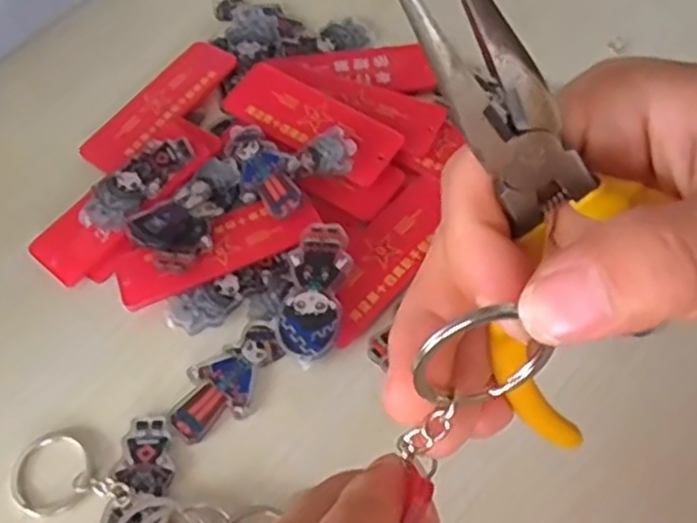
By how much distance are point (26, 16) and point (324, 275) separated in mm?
238

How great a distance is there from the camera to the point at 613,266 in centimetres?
12.6

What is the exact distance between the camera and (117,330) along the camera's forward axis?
11.06 inches

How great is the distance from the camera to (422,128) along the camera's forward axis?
0.315 m

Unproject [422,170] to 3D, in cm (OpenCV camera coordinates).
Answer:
(3.2, -3.9, 30.8)

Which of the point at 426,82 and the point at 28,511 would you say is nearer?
the point at 28,511

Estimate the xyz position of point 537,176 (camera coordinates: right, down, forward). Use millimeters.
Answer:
(37, -17, 139)

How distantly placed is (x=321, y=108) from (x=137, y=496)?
0.178 metres

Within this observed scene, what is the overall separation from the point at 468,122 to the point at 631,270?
3.9cm

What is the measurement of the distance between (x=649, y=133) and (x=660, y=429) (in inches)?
5.65

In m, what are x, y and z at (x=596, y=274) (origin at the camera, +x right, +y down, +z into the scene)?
(0.044, 0.002, 0.127)

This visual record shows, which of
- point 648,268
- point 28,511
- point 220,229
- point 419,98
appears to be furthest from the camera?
point 419,98

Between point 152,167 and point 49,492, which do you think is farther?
point 152,167

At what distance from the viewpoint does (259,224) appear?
0.294 meters

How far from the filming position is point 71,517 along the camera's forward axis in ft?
0.801

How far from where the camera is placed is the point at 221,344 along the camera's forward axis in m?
0.273

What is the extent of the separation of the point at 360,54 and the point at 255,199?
10.1cm

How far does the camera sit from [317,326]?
26.6 centimetres

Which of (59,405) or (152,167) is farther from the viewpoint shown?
(152,167)

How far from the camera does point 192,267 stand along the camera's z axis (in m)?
0.283

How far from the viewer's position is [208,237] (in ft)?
0.949

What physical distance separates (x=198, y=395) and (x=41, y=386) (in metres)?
0.063

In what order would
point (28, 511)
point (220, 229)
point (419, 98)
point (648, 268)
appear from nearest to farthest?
point (648, 268) < point (28, 511) < point (220, 229) < point (419, 98)
